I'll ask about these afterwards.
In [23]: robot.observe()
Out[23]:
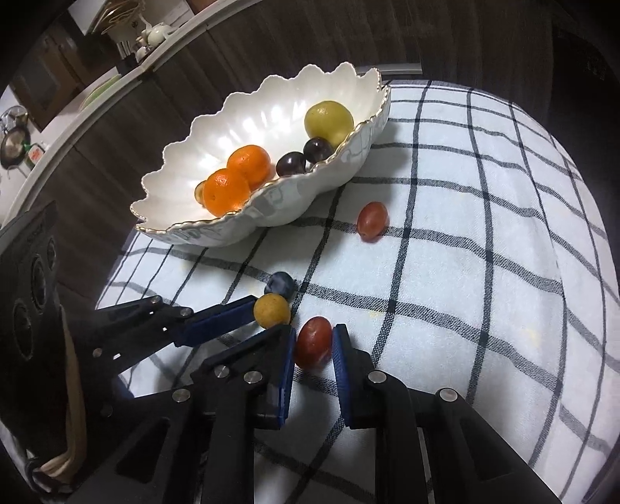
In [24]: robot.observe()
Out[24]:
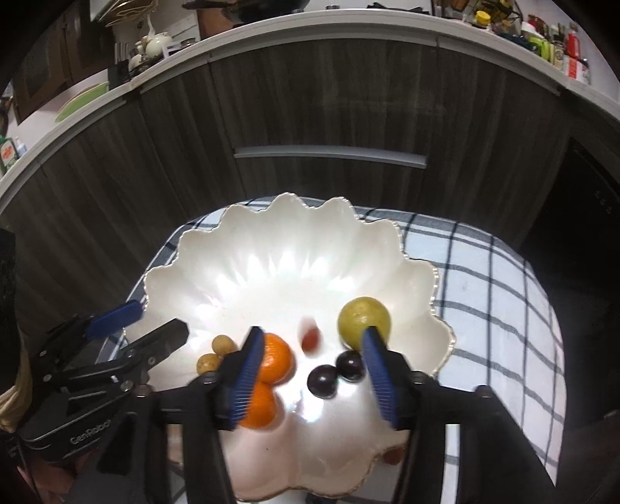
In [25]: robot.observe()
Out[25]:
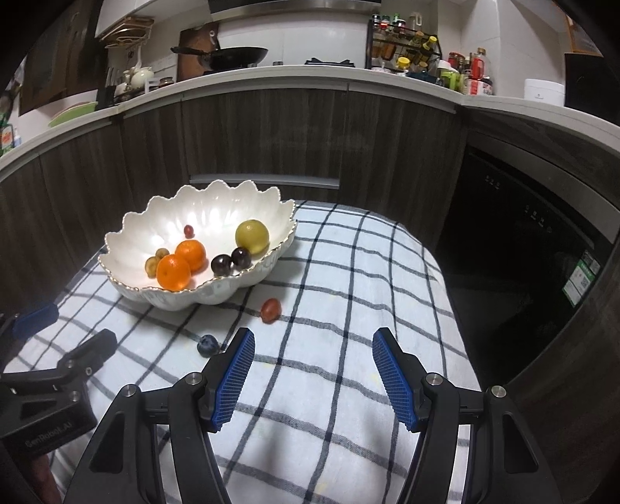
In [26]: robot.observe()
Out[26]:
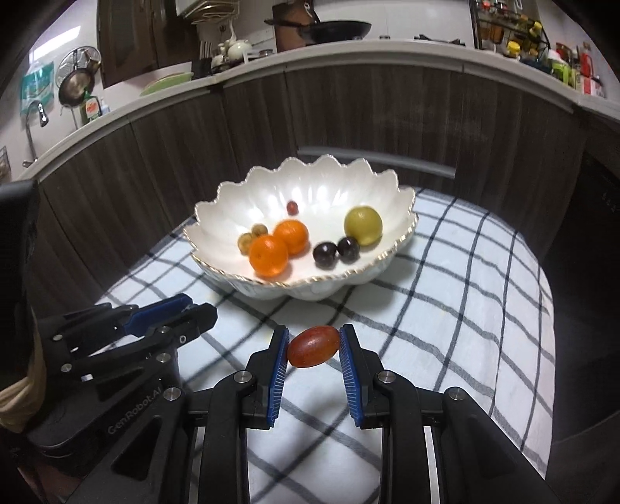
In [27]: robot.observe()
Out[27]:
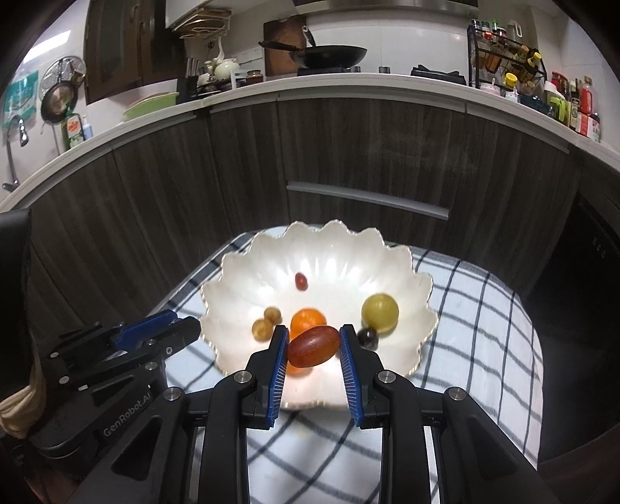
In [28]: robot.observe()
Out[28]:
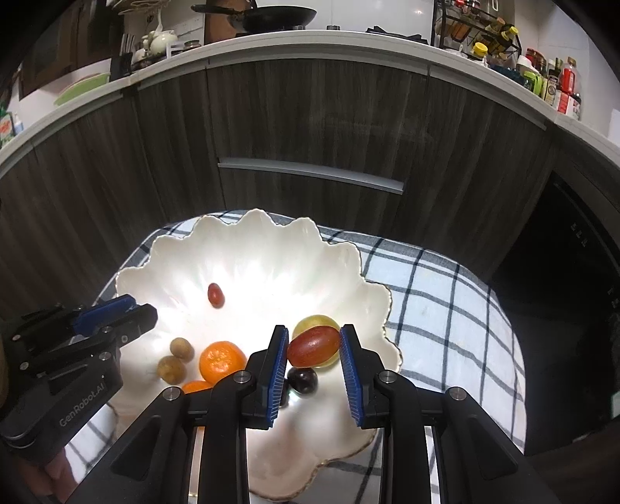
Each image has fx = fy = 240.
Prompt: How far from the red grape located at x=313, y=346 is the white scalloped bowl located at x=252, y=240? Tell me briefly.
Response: Around 6.0 inches.

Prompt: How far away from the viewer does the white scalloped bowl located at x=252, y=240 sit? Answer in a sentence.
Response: That's 10.9 inches.

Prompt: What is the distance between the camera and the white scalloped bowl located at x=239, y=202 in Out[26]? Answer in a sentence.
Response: The depth is 13.9 inches.

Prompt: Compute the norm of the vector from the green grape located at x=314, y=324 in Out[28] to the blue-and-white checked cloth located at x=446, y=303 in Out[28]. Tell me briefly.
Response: Best guess: 7.2 inches.

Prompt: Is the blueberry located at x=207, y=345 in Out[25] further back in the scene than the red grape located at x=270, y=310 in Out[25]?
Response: no

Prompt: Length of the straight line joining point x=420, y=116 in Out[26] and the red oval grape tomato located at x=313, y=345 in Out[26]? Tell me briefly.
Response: 28.0 inches

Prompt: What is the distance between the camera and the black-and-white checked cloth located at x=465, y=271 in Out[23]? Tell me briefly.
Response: 4.8 inches from the camera.

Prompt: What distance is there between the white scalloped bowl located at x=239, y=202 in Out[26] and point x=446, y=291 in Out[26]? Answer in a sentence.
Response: That's roughly 12.3 inches.

